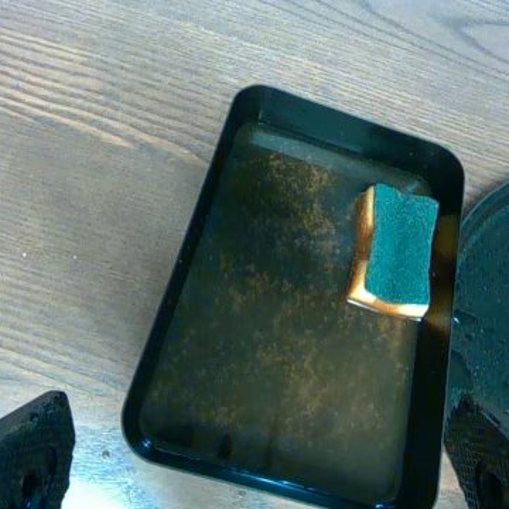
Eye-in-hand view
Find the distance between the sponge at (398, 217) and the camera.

33.8cm.

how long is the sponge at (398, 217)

9.1cm.

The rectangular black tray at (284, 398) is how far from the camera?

30.0cm.

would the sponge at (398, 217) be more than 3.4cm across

Yes.

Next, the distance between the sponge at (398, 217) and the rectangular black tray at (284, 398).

15.3cm.

